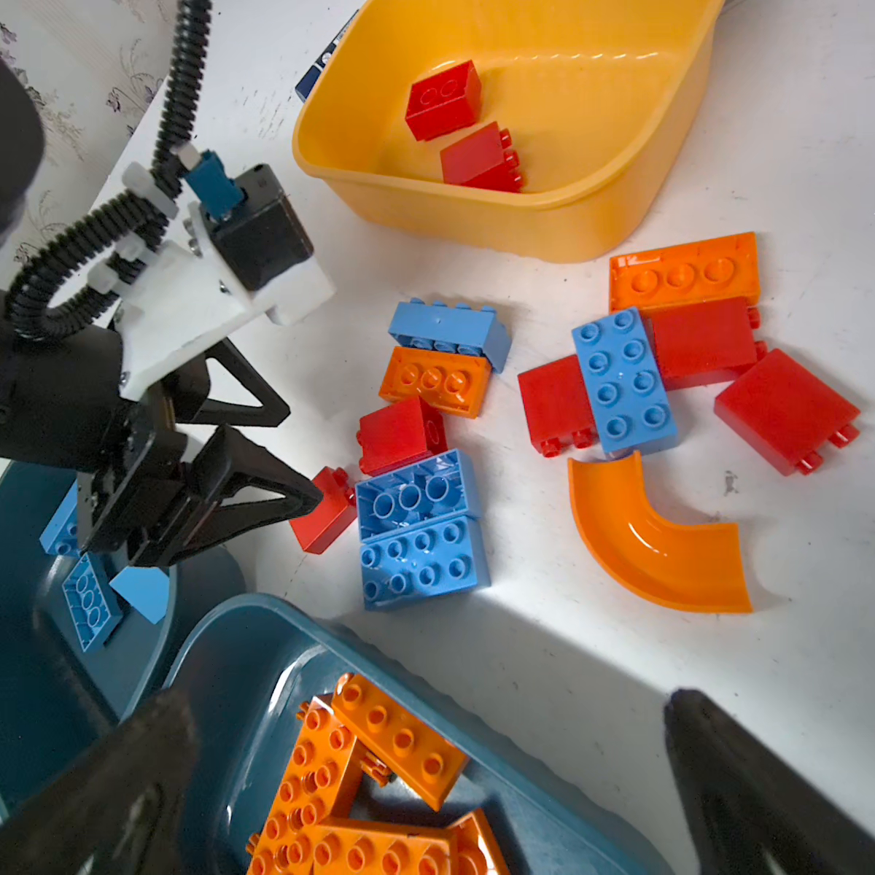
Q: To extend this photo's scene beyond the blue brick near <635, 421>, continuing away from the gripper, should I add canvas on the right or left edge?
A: right
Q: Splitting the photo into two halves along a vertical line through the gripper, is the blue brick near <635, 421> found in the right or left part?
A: right
